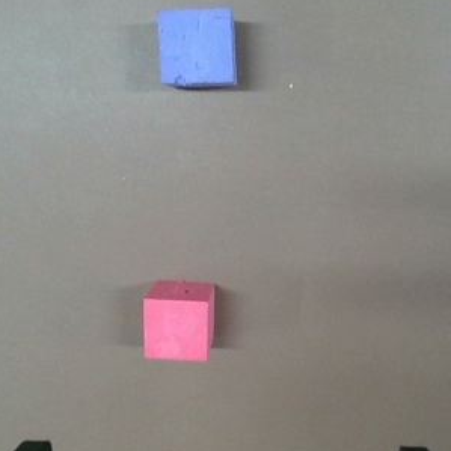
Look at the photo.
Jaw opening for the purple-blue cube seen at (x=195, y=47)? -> Around 2.5 in.
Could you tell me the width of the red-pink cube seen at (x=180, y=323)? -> Around 2.6 in.
